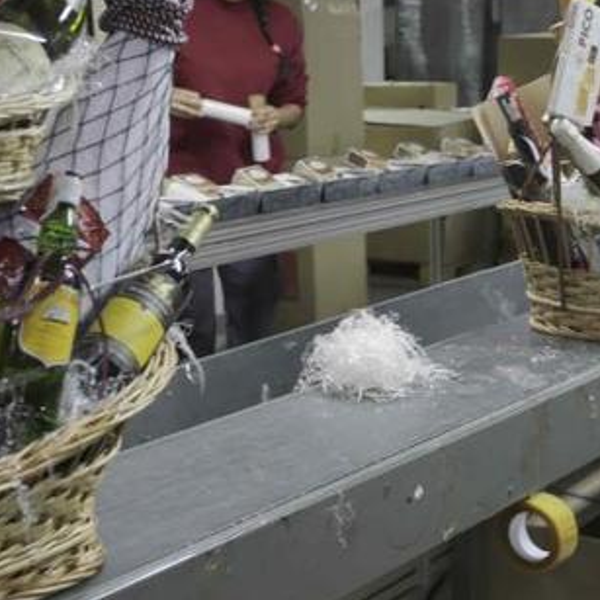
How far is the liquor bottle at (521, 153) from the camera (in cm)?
194.3
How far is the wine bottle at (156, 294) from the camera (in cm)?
117.6
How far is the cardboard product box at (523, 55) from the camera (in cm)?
589.8
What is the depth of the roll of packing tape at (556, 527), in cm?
173.9
